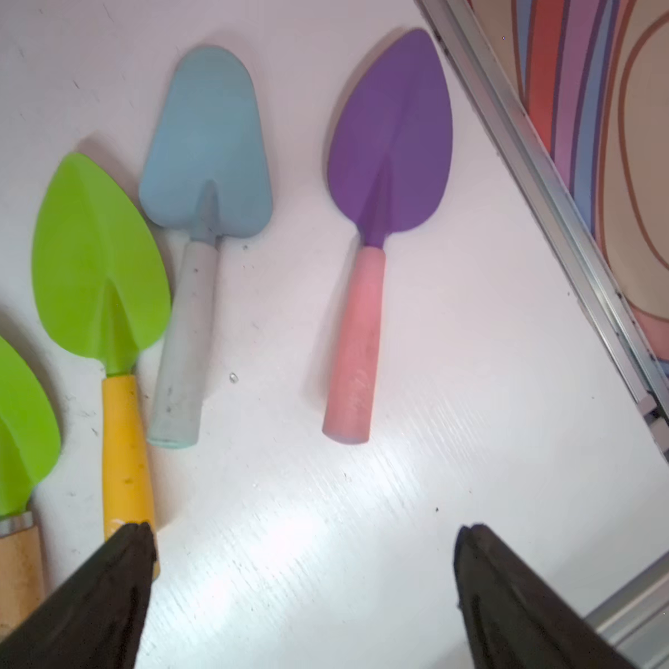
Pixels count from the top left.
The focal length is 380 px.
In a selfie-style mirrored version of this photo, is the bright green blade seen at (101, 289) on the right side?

yes

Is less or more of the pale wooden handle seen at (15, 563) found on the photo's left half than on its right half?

more

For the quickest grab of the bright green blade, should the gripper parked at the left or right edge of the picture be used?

left

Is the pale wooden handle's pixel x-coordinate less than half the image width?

yes

